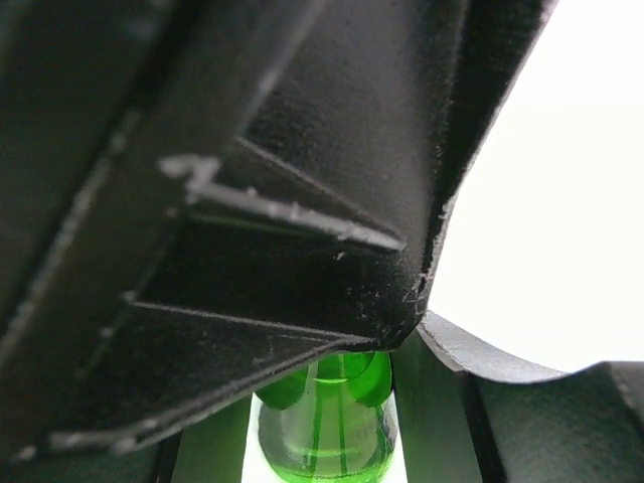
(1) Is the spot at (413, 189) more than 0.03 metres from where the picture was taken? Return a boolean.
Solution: True
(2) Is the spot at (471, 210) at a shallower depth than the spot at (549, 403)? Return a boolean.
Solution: False
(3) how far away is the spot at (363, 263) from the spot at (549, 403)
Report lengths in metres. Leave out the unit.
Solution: 0.032
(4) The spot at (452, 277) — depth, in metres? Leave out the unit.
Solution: 0.399
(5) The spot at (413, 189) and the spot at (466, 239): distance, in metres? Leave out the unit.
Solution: 0.372
